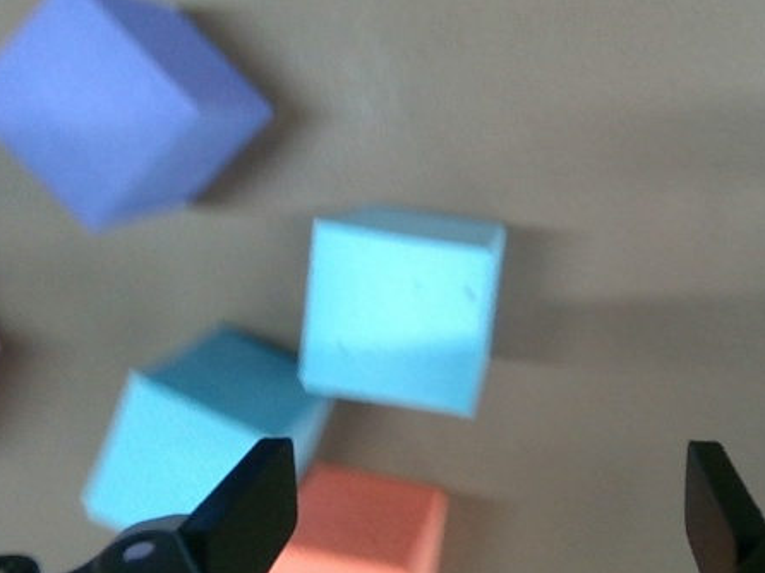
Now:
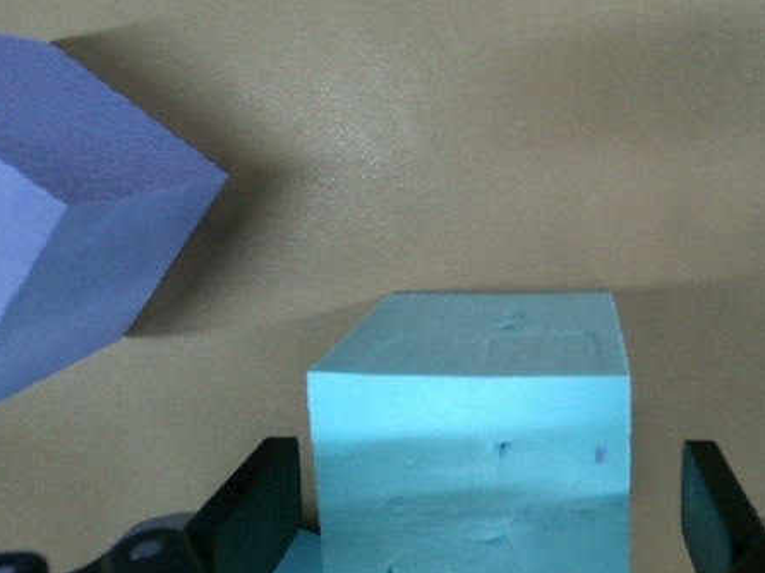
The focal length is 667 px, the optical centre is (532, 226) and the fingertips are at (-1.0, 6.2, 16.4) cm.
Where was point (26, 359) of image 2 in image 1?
[142, 199]
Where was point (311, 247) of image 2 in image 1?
[319, 165]
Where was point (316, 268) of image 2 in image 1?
[319, 178]
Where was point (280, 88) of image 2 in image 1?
[317, 61]
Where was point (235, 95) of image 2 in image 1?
[287, 61]
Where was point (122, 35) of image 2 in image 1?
[219, 8]
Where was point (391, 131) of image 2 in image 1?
[383, 101]
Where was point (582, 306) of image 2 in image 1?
[481, 226]
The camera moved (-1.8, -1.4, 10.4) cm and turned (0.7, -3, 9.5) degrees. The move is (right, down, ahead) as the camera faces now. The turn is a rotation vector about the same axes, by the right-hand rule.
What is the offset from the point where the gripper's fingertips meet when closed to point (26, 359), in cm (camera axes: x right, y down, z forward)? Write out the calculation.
In image 1: (142, 199)
Lens distortion: small
With the camera's turn undone = (142, 199) rotated by (-0.7, 3, -9.5) degrees = (189, 268)
Shift in x = 189 − 26 = 163 px
Pixels from centre = 189 − 532 = -343 px
Depth = (focal length × move right − pixels from centre × move ahead) ÷ shift = (667 × (-1.8) − (-343) × 10.4) ÷ 163 = (-1200.6 − (-3567.2)) ÷ 163 = 2366.6 ÷ 163 = 14.5 cm
Right of the camera = (x − centre x) × depth ÷ focal length = (26 − 532) × 14.5 ÷ 667 = -11.0 cm
Down from the camera = (y − centre y) × depth ÷ focal length = (359 − 226) × 14.5 ÷ 667 = 2.9 cm
From the fingertips = (right, down, depth) − fingertips = (-11.0, 2.9, 14.5) − (-1.0, 6.2, 16.4) = (-10.0, -3.3, -1.9) cm
Between the fingers? no
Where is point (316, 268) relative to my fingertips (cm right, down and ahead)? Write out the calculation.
In image 1: (319, 178)
Lens distortion: small
With the camera's turn undone = (319, 178) rotated by (-0.7, 3, -9.5) degrees = (353, 219)
Shift in y = 219 − 268 = -49 px
Pixels from centre = 219 − 226 = -7 px
Depth = (focal length × move down − pixels from centre × move ahead) ÷ shift = (667 × (-1.4) − (-7) × 10.4) ÷ (-49) = (-933.8 − (-72.8)) ÷ (-49) = -861 ÷ (-49) = 17.6 cm
Right of the camera = (x − centre x) × depth ÷ focal length = (316 − 532) × 17.6 ÷ 667 = -5.7 cm
Down from the camera = (y − centre y) × depth ÷ focal length = (268 − 226) × 17.6 ÷ 667 = 1.1 cm
From the fingertips = (right, down, depth) − fingertips = (-5.7, 1.1, 17.6) − (-1.0, 6.2, 16.4) = (-4.7, -5.1, 1.2) cm
Between the fingers? no
